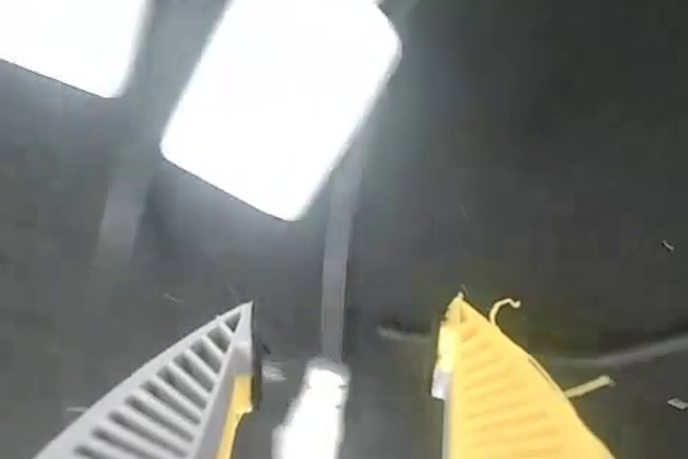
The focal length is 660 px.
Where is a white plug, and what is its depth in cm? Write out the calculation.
Pixel: (282, 76)
Endpoints: (217, 25), (370, 109)
Apparent size = √((370 − 217)² + (109 − 25)²) = 175 px
Real size ≈ 3.5 cm
Distance = focal length × real size ÷ apparent size = 660 × 3.5 ÷ 175 = 13.2 cm
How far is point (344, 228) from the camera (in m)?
0.172
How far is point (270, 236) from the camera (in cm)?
17.2
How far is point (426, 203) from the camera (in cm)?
17.0
